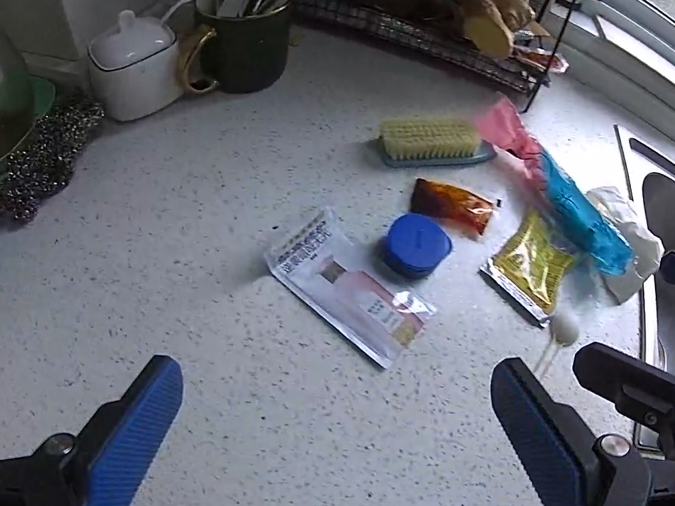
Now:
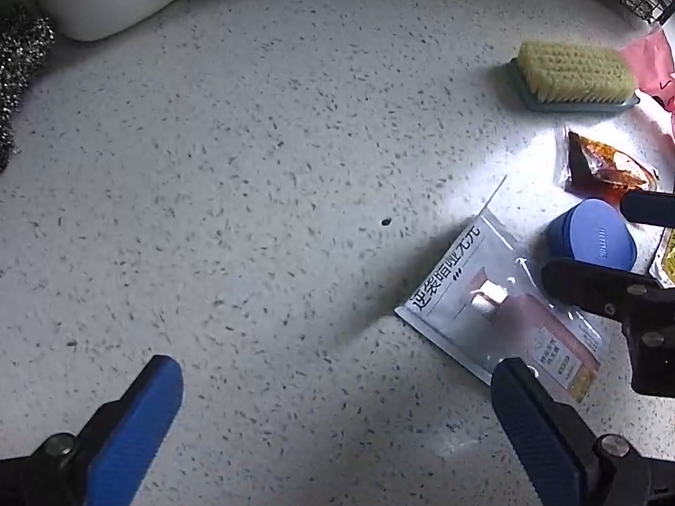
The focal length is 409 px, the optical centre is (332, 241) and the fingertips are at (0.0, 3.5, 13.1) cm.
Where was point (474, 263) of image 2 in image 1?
[325, 251]
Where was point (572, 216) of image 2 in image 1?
[396, 224]
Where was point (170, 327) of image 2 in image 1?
[149, 272]
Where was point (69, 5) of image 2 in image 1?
[113, 97]
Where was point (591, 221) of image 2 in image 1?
[409, 226]
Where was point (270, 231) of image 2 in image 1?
[210, 229]
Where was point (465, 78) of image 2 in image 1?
[343, 149]
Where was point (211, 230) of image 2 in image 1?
[178, 226]
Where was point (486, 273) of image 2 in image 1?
[333, 257]
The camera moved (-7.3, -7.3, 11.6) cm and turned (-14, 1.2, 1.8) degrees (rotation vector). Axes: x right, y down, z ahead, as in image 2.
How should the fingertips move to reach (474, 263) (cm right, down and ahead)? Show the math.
In image 1: (325, 251)
Lens distortion: small
Corrected for the turn = (325, 251) rotated by (14, -1.2, -1.8) degrees = (315, 150)
Shift in x = 315 - 474 = -159 px
Pixels from centre = 315 - 332 = -17 px
Depth = (focal length * move right - pixels from centre * move ahead) / shift = (409 * (-7.3) - (-17) * 11.6) / (-159) = (-2985.7 - (-197.2)) / (-159) = -2788.5 / (-159) = 17.5 cm
Right of the camera ~ 6.4 cm
Down from the camera ~ 1.0 cm
From the fingertips = (right, down, depth) - fingertips = (6.4, 1.0, 17.5) - (0.0, 3.5, 13.1) = (6.4, -2.5, 4.4) cm
Between the fingers? no
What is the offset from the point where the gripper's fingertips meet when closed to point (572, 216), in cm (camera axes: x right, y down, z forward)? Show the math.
In image 1: (396, 224)
Lens distortion: too large to triangulate
Estimated depth ~ 16.3 cm
Right of the camera ~ 11.0 cm
Down from the camera ~ -1.2 cm
From the fingertips = (right, down, depth) - fingertips = (11.0, -1.2, 16.3) - (0.0, 3.5, 13.1) = (11.0, -4.7, 3.2) cm
Between the fingers? no
